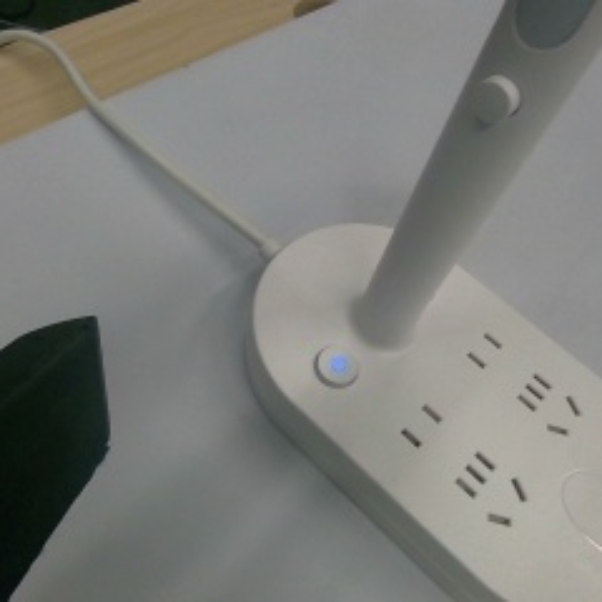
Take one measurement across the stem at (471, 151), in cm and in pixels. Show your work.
Physical span ≈ 2.1 cm
Endpoints: (441, 131), (512, 179)
Span in the image = sqrt((512 - 441)^2 + (179 - 131)^2) = 86 px
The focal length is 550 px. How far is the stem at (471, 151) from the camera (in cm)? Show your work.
Depth = focal length * physical span / span in the image = 550 * 2.1 / 86 = 13.4 cm
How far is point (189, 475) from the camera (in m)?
0.198
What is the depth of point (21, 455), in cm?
6.7
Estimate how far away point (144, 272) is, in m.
0.238
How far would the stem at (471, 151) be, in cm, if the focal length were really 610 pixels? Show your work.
Depth = focal length * physical span / span in the image = 610 * 2.1 / 86 = 14.9 cm
